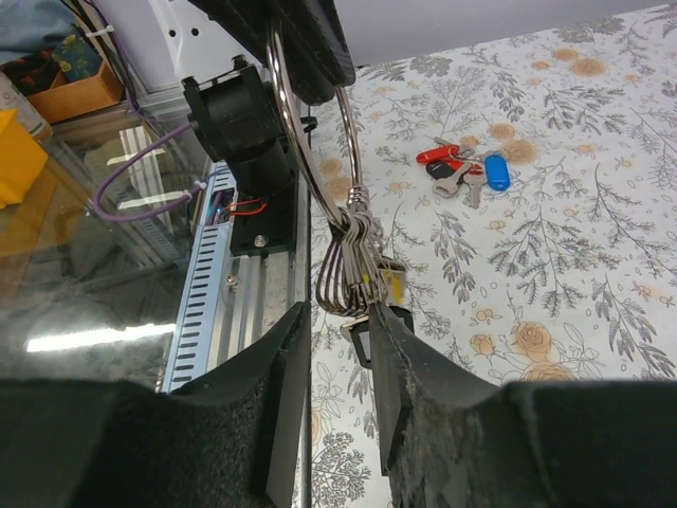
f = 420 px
[request] Need the closer of point [159, 465] and point [280, 487] to the camera.
[reply] point [159, 465]
[request] camera to point [318, 385] distance pls
Use metres. Just the number.
[reply] 0.336
[request] what's the real distance point [10, 311] to point [112, 236]
Use metres. Just the number.
[reply] 0.133
